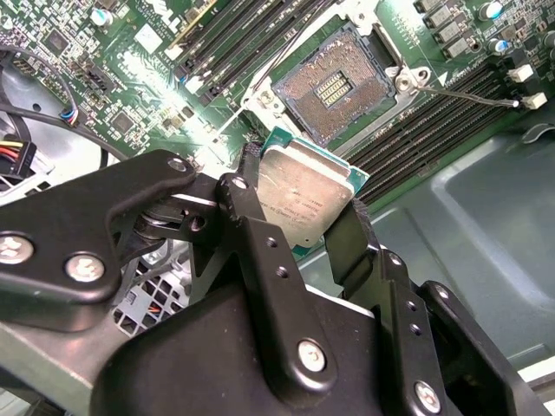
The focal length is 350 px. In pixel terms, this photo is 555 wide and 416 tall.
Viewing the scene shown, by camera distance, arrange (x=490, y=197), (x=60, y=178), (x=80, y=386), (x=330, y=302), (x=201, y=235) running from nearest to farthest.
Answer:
(x=80, y=386) < (x=330, y=302) < (x=201, y=235) < (x=490, y=197) < (x=60, y=178)

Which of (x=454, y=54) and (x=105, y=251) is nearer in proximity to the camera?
(x=105, y=251)

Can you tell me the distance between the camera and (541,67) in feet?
0.67

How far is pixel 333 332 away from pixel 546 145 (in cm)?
19.3

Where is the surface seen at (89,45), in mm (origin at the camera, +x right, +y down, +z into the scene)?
(-114, -98, 208)

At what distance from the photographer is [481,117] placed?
218 millimetres

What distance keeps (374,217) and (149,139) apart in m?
0.17

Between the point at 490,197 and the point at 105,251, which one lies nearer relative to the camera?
the point at 105,251

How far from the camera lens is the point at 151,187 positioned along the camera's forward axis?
95mm

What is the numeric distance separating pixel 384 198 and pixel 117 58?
0.20m

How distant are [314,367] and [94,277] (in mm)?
44

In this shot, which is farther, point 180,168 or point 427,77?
point 427,77

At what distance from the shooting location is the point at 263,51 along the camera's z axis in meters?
0.20

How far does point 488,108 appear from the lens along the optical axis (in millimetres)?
215

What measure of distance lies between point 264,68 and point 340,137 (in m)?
0.07

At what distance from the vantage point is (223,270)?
0.324ft

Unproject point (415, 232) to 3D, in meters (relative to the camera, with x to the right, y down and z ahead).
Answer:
(0.086, 0.017, 0.211)

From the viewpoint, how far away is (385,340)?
0.09 metres

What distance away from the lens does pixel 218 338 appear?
6.8cm

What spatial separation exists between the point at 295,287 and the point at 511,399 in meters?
0.06

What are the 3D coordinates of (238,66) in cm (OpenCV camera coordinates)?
(-2.3, -8.4, 20.8)

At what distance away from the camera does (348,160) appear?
0.769 ft

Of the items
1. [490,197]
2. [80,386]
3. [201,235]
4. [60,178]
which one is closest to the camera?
[80,386]
